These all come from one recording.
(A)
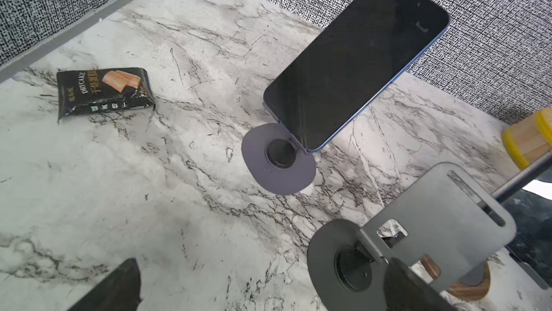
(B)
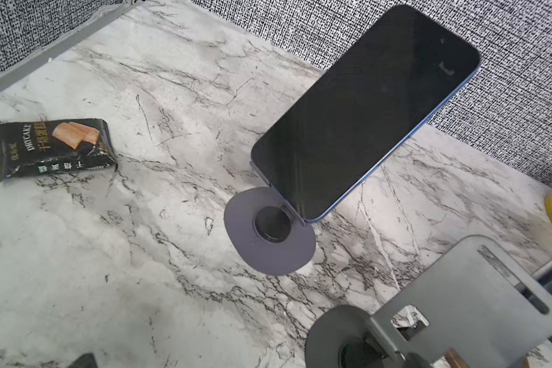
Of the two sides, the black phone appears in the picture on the right.
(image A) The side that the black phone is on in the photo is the right.
